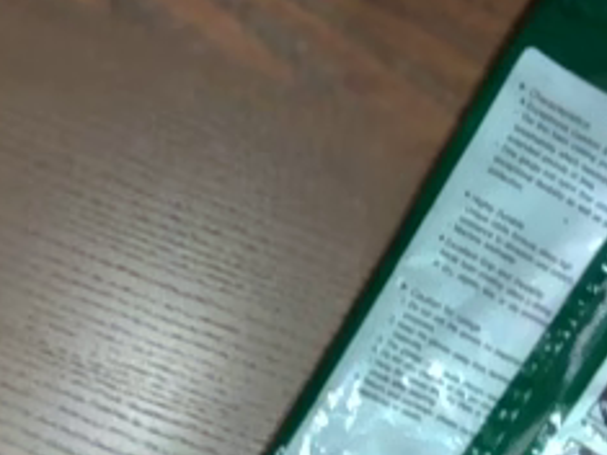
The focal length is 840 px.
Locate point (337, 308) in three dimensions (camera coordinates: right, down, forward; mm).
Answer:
(11, 26, 266)

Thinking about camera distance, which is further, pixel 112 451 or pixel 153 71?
pixel 112 451

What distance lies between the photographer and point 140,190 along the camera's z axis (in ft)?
0.86

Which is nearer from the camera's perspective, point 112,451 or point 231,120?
point 231,120

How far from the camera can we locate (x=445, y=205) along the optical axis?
24.9cm

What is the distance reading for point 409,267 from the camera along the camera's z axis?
25.3 centimetres

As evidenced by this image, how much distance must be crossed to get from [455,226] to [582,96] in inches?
2.09

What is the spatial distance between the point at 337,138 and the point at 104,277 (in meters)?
0.09

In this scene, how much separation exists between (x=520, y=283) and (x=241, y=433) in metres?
0.10

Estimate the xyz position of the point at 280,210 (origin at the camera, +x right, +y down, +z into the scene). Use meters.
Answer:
(-0.007, -0.005, 0.261)

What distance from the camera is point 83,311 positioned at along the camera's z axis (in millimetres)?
270

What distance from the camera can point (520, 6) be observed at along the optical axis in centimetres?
24.6

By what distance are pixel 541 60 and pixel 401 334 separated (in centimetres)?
9.2

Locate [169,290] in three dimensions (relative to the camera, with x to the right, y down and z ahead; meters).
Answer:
(-0.042, 0.020, 0.268)

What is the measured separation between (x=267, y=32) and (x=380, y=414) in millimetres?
122

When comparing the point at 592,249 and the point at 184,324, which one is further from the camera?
the point at 184,324

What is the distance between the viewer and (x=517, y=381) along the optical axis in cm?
25.6

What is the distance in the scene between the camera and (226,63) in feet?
0.83

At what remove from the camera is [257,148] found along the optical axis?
10.15 inches

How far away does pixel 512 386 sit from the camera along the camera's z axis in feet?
0.84
